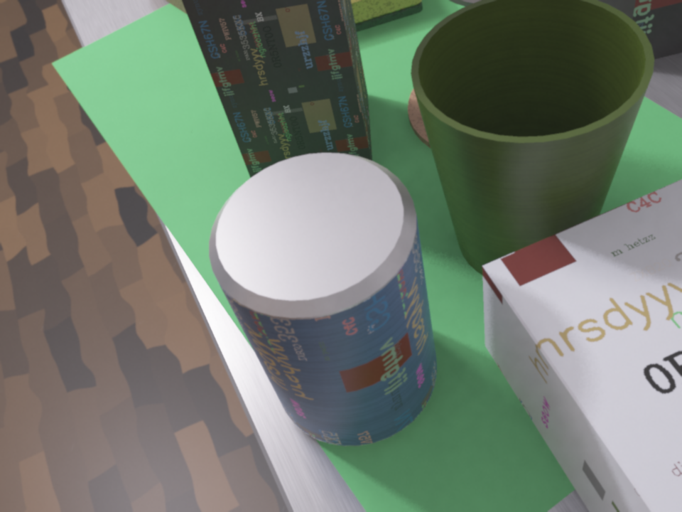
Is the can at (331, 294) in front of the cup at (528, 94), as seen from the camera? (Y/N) Y.
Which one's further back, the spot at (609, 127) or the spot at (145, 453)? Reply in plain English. Between the spot at (609, 127) and the spot at (145, 453), the more distant from the lens is the spot at (145, 453).
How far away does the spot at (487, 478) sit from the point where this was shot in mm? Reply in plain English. Relative to the camera, the spot at (487, 478) sits at a depth of 299 millimetres.
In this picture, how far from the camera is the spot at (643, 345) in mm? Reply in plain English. The z-distance from the camera to the spot at (643, 345) is 254 millimetres.
